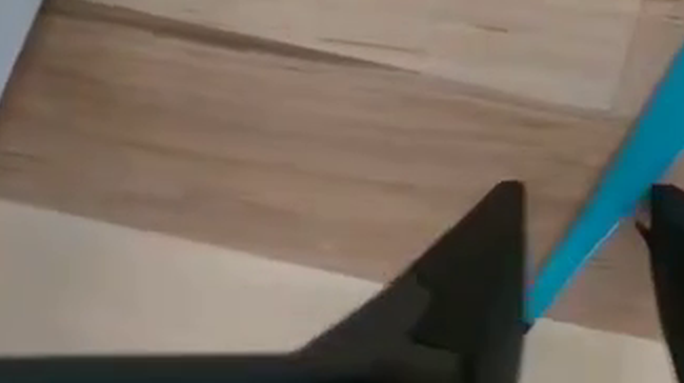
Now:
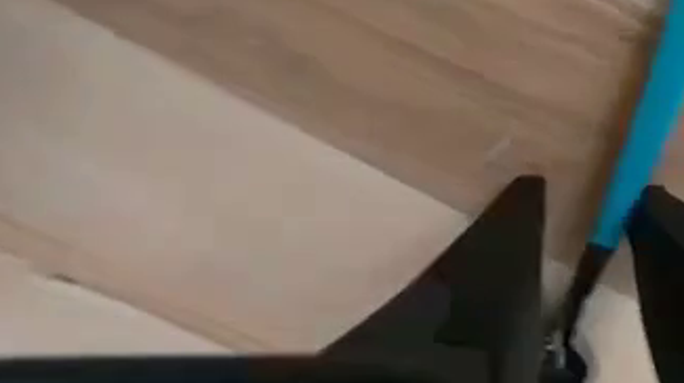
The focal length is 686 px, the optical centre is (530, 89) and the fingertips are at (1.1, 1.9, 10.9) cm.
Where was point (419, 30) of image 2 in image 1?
[353, 162]
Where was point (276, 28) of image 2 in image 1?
[242, 191]
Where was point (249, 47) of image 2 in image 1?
[229, 211]
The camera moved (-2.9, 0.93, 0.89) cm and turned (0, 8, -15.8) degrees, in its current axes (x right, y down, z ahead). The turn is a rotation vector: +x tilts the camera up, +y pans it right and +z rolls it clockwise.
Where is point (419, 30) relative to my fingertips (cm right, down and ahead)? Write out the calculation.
Match in image 1: (353, 162)
Lens distortion: small
Without the rotation = (353, 162) rotated by (0, -8, 15.8) degrees = (233, 99)
Shift in x = 233 - 419 = -186 px
Pixels from centre = 233 - 530 = -297 px
Depth = (focal length * move right - pixels from centre * move ahead) / shift = (686 * (-2.9) - (-297) * 0.89) / (-186) = (-1989.4 - (-264.33)) / (-186) = -1725.07 / (-186) = 9.3 cm
Right of the camera = (x - centre x) * depth / focal length = (419 - 530) * 9.3 / 686 = -1.5 cm
Down from the camera = (y - centre y) * depth / focal length = (30 - 89) * 9.3 / 686 = -0.8 cm
Offset = (right, down, depth) - fingertips = (-1.5, -0.8, 9.3) - (1.1, 1.9, 10.9) = (-2.6, -2.7, -1.6) cm
Between the fingers? no
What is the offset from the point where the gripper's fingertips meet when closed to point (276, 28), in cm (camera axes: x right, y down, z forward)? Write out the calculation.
Match in image 1: (242, 191)
Lens distortion: small
Without the rotation = (242, 191) rotated by (0, -8, 15.8) degrees = (104, 96)
Shift in x = 104 - 276 = -172 px
Pixels from centre = 104 - 530 = -426 px
Depth = (focal length * move right - pixels from centre * move ahead) / shift = (686 * (-2.9) - (-426) * 0.89) / (-172) = (-1989.4 - (-379.14)) / (-172) = -1610.26 / (-172) = 9.4 cm
Right of the camera = (x - centre x) * depth / focal length = (276 - 530) * 9.4 / 686 = -3.5 cm
Down from the camera = (y - centre y) * depth / focal length = (28 - 89) * 9.4 / 686 = -0.8 cm
Offset = (right, down, depth) - fingertips = (-3.5, -0.8, 9.4) - (1.1, 1.9, 10.9) = (-4.6, -2.7, -1.5) cm
Between the fingers? no
